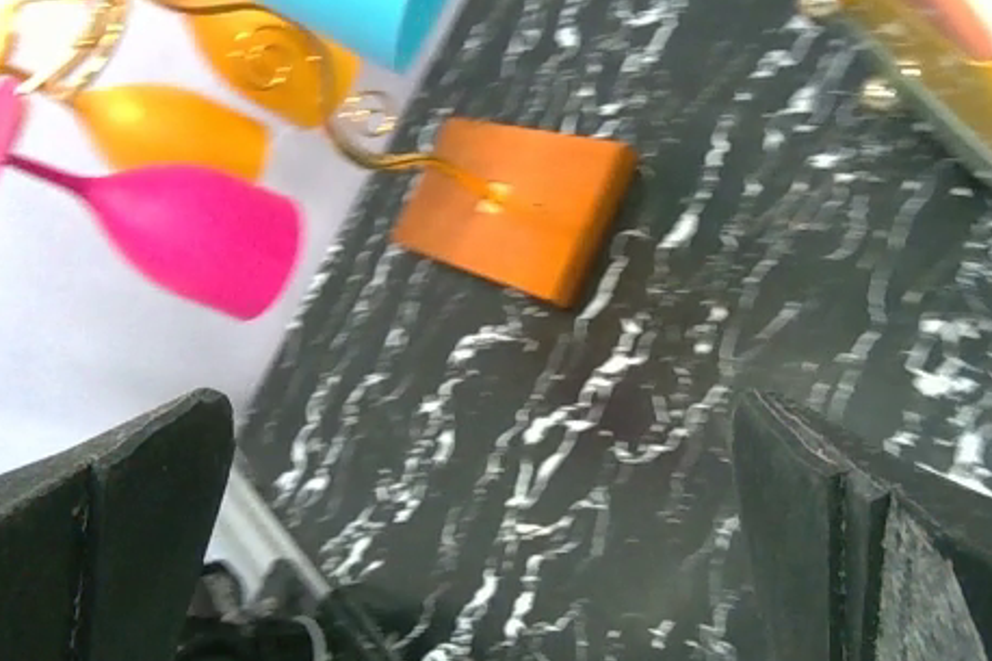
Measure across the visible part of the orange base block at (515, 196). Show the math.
True span ≈ 11.9 cm
Edge pixels: (485, 277), (540, 131)
Span in the image = sqrt((540 - 485)^2 + (277 - 131)^2) = 156 px
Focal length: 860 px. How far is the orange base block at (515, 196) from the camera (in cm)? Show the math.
Distance = focal length * true span / span in the image = 860 * 11.9 / 156 = 65.6 cm
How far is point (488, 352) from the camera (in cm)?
62.9
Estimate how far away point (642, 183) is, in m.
0.588
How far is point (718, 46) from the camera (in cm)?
58.7
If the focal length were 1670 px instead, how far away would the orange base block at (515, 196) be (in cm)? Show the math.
Distance = focal length * true span / span in the image = 1670 * 11.9 / 156 = 127.4 cm
